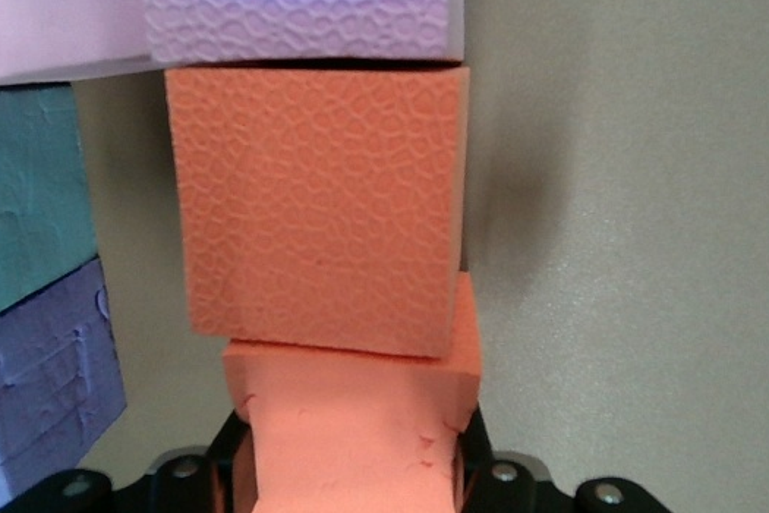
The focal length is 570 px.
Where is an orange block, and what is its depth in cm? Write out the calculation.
Position in the image: (321, 176)
Edge pixels: (182, 211), (460, 211)
Size in pixels = 460 - 182 = 278 px
Physical size ≈ 5.7 cm
Distance = focal length · physical size / size in pixels = 570 · 5.7 / 278 = 11.7 cm
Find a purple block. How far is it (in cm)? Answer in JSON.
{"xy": [21, 392], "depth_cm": 16.2}
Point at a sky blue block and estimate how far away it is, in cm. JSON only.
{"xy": [8, 227], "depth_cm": 15.6}
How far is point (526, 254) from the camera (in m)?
0.17
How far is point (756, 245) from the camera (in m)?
0.17
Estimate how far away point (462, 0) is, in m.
0.15
